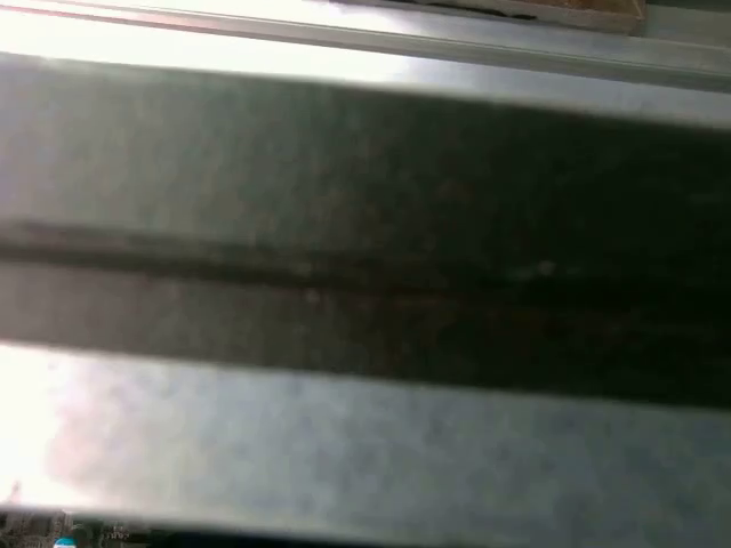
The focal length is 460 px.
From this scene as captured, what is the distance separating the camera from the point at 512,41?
20.3 cm

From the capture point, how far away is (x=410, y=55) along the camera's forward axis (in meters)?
0.20

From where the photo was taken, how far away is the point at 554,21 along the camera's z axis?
203mm

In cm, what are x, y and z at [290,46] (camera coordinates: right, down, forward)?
(-3.2, -10.5, 20.2)

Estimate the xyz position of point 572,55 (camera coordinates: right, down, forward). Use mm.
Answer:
(95, -102, 204)

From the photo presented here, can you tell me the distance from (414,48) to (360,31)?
25 mm

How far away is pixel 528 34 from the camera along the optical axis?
204 millimetres

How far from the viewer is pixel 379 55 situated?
0.20 m

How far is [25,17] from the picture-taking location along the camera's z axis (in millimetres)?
198

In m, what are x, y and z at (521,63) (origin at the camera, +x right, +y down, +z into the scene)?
(0.072, -0.098, 0.203)

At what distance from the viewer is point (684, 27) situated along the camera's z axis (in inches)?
8.16

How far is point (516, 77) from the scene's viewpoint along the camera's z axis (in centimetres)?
20.3

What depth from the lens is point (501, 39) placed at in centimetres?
20.3
